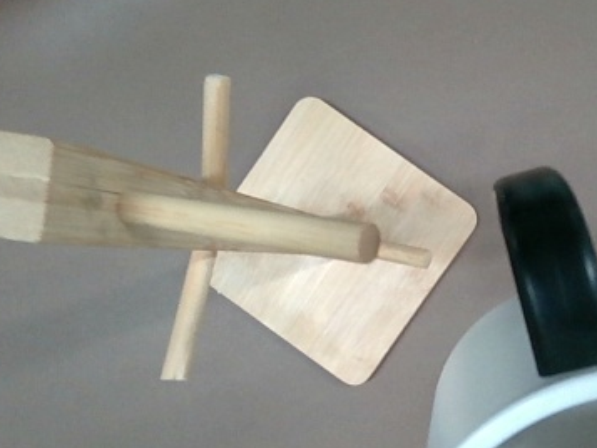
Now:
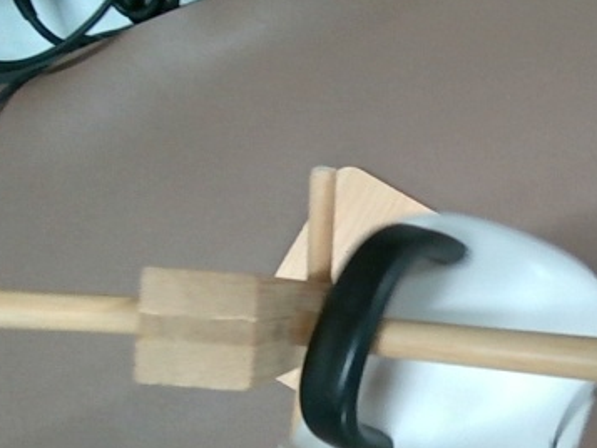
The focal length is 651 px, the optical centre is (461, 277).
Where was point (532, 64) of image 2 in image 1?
[502, 8]
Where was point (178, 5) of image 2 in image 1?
out of view
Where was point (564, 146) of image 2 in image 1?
[525, 94]
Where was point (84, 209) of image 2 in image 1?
[58, 118]
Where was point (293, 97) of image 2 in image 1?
[264, 24]
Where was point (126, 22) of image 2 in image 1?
out of view
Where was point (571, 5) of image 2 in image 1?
out of view
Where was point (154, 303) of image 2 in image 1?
out of view
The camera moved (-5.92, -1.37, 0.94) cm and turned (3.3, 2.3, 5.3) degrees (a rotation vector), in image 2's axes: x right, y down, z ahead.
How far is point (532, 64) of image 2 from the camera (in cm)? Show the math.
Match in image 1: (502, 8)
Lens distortion: small
With the camera's turn undone = (502, 8) rotated by (-3.3, -2.3, -5.3) degrees = (453, 50)
Parallax in x = 453 - 532 = -79 px
Pixels from centre = 453 - 461 = -8 px
Depth = (focal length * move right - pixels from centre * move ahead) / parallax = (651 * (-5.92) - (-8) * 0.94) / (-79) = (-3853.92 - (-7.52)) / (-79) = -3846.4 / (-79) = 48.7 cm
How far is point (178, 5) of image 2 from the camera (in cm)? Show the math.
Match in image 1: out of view, so can't triangulate
Depth by eye: about 48.9 cm
